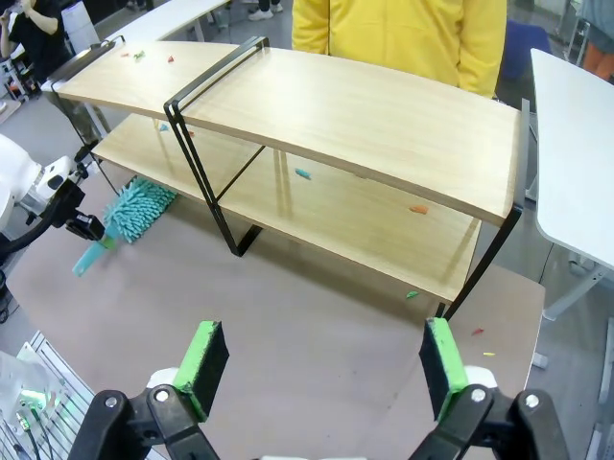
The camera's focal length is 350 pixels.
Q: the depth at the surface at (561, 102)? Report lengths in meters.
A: It's roughly 0.930 m from the lens.
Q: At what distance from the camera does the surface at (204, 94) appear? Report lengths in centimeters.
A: I'd say 57.0 cm.
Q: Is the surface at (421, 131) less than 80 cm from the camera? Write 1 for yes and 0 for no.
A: 1
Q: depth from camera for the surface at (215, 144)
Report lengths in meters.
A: Somewhere near 0.841 m.
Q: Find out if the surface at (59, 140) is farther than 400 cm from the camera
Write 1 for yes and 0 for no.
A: 0
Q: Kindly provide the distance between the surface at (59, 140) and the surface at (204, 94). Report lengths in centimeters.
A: approx 262.5 cm
